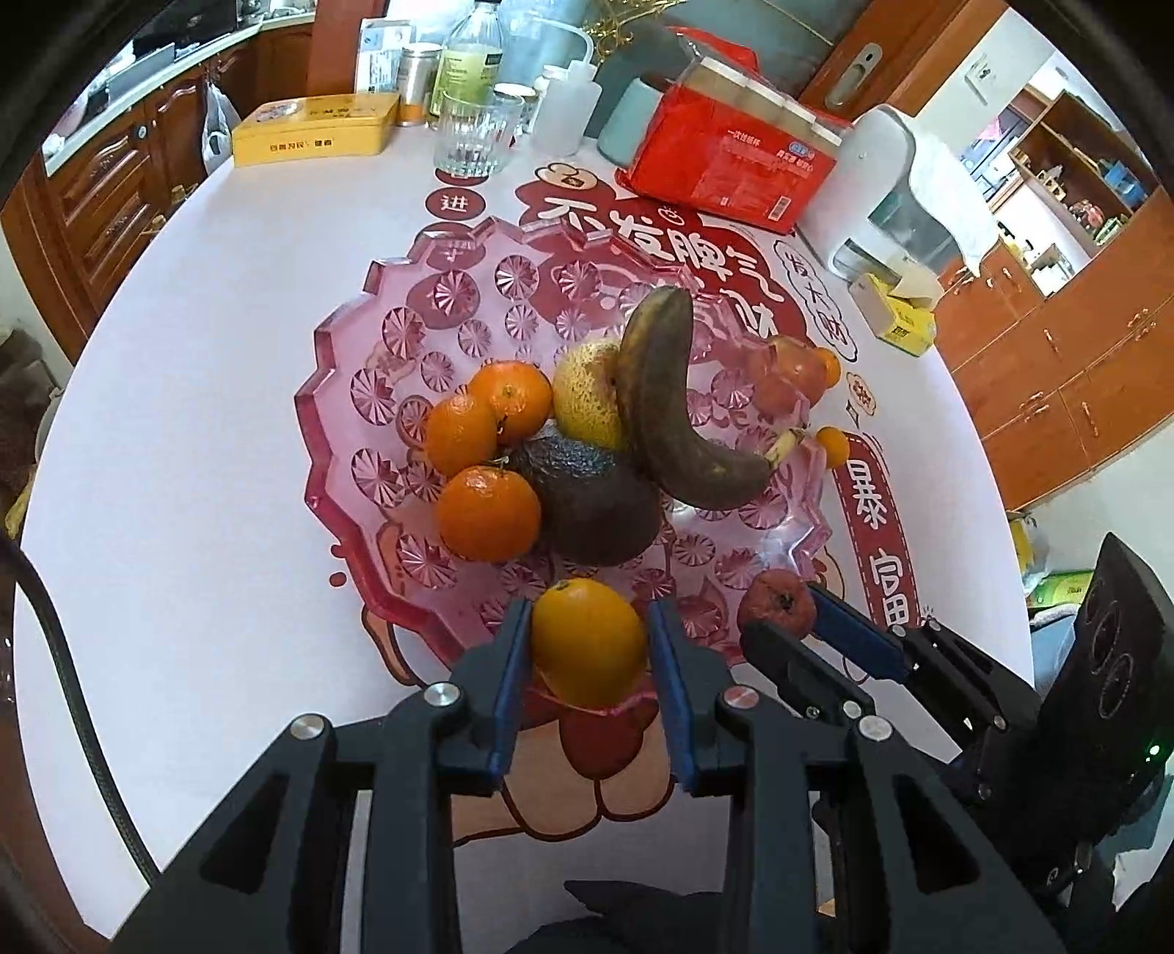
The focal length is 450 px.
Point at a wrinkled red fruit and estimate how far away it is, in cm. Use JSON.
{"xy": [776, 604], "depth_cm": 14.9}
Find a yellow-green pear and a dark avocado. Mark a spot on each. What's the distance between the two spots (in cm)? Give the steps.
Yellow-green pear: pixel (588, 393), depth ≈ 22.3 cm
Dark avocado: pixel (595, 500), depth ≈ 19.9 cm
Difference in the image plane ≈ 5.3 cm
Depth difference = 22.3 − 19.9 = 2.4 cm
Straight-line distance = √(difference in the image plane² + depth difference²) = √(5.3² + 2.4²) = 5.8 cm
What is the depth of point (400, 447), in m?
0.202
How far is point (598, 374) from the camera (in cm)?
22.3
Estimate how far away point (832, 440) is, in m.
0.328
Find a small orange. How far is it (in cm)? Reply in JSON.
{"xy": [588, 641], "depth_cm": 10.5}
